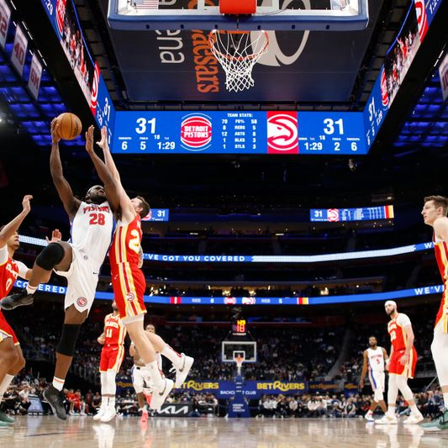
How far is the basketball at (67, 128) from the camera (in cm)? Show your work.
Edges: (53, 127), (82, 127)
Physical size ≈ 26.0 cm
Size in pixels = 82 − 53 = 29 px
Focal length ≈ 510 px
Distance = focal length × physical size ÷ size in pixels = 510 × 26.0 ÷ 29 = 457.2 cm
